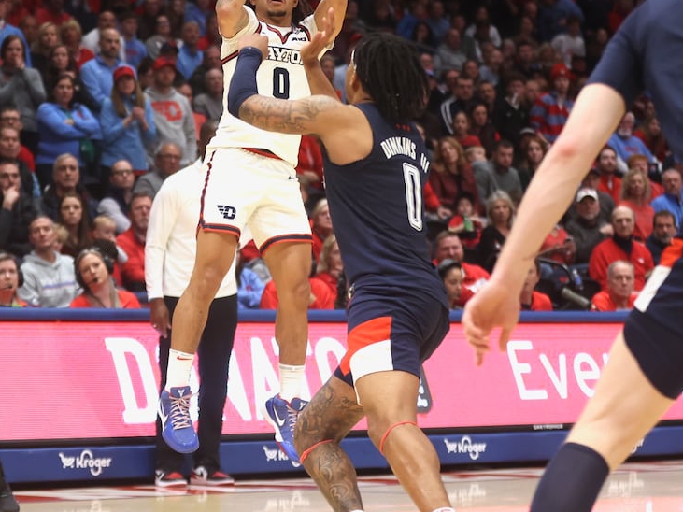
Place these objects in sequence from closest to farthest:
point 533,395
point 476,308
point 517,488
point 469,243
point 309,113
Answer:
1. point 476,308
2. point 309,113
3. point 517,488
4. point 533,395
5. point 469,243

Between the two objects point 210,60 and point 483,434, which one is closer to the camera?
point 483,434

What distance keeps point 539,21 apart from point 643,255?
6956 mm

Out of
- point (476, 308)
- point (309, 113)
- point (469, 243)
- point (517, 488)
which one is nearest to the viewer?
point (476, 308)

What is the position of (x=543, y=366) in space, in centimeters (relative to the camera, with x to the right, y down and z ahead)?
(161, 88, 1292)

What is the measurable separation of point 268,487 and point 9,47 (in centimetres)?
572

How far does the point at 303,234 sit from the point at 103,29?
714 cm

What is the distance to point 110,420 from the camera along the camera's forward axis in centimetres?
1080

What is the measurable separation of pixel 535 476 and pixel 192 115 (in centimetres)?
557

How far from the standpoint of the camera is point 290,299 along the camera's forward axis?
8.39 metres

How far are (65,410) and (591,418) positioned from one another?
22.8ft

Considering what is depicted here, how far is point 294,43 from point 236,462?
3.67 m

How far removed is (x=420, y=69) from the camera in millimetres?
6259

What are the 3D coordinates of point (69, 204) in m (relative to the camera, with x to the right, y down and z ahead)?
(-2.15, -0.41, 12.56)

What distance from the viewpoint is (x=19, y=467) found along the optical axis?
1027 centimetres

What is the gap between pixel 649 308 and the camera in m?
4.11

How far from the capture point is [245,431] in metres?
11.3

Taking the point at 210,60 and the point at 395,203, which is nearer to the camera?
the point at 395,203

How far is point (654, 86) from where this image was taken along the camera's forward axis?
4.21m

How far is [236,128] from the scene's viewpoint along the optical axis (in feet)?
29.5

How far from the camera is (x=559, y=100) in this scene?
63.7 feet

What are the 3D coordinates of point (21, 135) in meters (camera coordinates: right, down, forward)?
(-2.97, -1.11, 14.74)

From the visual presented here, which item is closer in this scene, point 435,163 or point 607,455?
point 607,455
